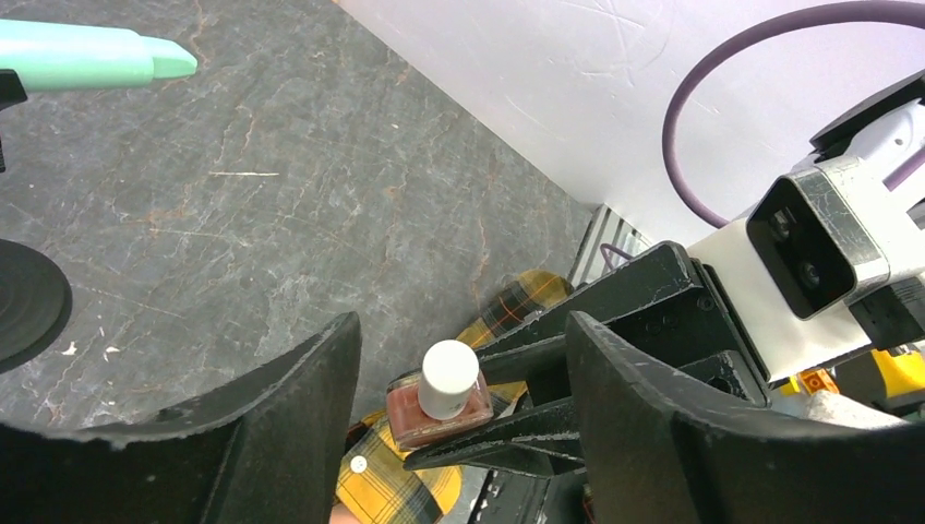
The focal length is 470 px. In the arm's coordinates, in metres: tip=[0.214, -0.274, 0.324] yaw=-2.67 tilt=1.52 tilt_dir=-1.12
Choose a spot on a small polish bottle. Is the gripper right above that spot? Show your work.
Small polish bottle: at (437, 399)
Going straight down, the gripper lands at: (286, 495)
Offset right in the picture ≈ -0.006 m (as if seen from straight overhead; perspective puts the point's pixel right of the landing spot)
Offset up in the picture ≈ -0.024 m (as if seen from straight overhead; perspective puts the point's pixel above the landing spot)
Picture right, in the arm's axes = (cos(yaw), sin(yaw)) = (cos(-2.67), sin(-2.67)) = (-0.891, -0.454)
Picture up, in the arm's axes = (-sin(yaw), cos(yaw)) = (0.454, -0.891)
Move = offset right × picture right + offset up × picture up = -0.006 × (-0.891, -0.454) + (-0.024) × (0.454, -0.891) = (-0.006, 0.024) m
Target = tip + move = (0.214, -0.274) + (-0.006, 0.024) = (0.208, -0.250) m
Distance to move = √((-0.006)² + 0.024²) = 0.025 m
Lined up (within 0.02 m)? 0.025 ≥ 0.02, so no
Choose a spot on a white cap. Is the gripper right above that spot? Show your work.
White cap: at (451, 360)
Going straight down, the gripper lands at: (286, 495)
Offset right in the picture ≈ -0.008 m (as if seen from straight overhead; perspective puts the point's pixel right of the landing spot)
Offset up in the picture ≈ -0.017 m (as if seen from straight overhead; perspective puts the point's pixel above the landing spot)
Picture right, in the arm's axes = (cos(yaw), sin(yaw)) = (cos(-2.67), sin(-2.67)) = (-0.891, -0.454)
Picture up, in the arm's axes = (-sin(yaw), cos(yaw)) = (0.454, -0.891)
Move = offset right × picture right + offset up × picture up = -0.008 × (-0.891, -0.454) + (-0.017) × (0.454, -0.891) = (-0.001, 0.019) m
Target = tip + move = (0.214, -0.274) + (-0.001, 0.019) = (0.213, -0.255) m
Distance to move = √((-0.001)² + 0.019²) = 0.019 m
Lined up (within 0.02 m)? 0.019 < 0.02, so yes
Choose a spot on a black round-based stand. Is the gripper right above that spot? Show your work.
Black round-based stand: at (33, 281)
Going straight down, the gripper lands at: (286, 495)
Offset right in the picture ≈ -0.216 m
Offset up in the picture ≈ 0.126 m
Picture right, in the arm's axes = (cos(yaw), sin(yaw)) = (cos(-2.67), sin(-2.67)) = (-0.891, -0.454)
Picture up, in the arm's axes = (-sin(yaw), cos(yaw)) = (0.454, -0.891)
Move = offset right × picture right + offset up × picture up = -0.216 × (-0.891, -0.454) + 0.126 × (0.454, -0.891) = (0.250, -0.014) m
Target = tip + move = (0.214, -0.274) + (0.250, -0.014) = (0.464, -0.288) m
Distance to move = √(0.250² + (-0.014)²) = 0.250 m
Lined up (within 0.02 m)? 0.250 ≥ 0.02, so no
